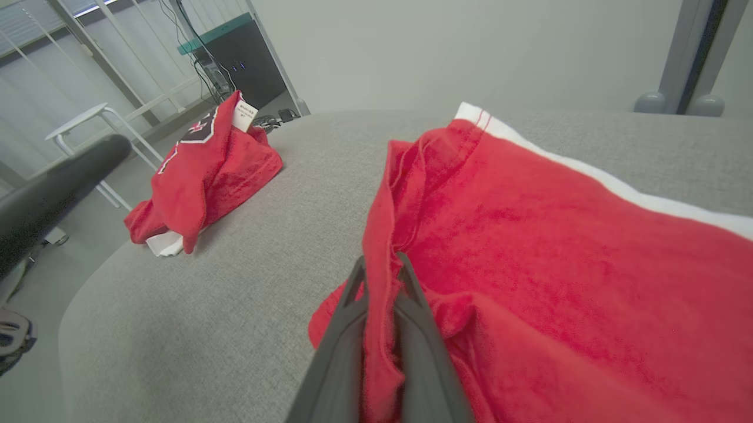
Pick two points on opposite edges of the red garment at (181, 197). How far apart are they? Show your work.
Physical size ≈ 20.3 cm
Opposite edges: (133, 242), (259, 127)
Apparent size = √((259 − 133)² + (242 − 127)²) = 171 px
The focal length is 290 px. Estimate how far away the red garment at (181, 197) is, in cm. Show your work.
Distance from the camera = focal length × physical size / apparent size = 290 × 20.3 / 171 = 34.4 cm
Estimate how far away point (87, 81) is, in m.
2.107
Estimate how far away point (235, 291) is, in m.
0.231
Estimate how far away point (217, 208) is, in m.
0.321
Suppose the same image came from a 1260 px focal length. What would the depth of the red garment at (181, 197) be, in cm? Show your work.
Distance from the camera = focal length × physical size / apparent size = 1260 × 20.3 / 171 = 149.6 cm
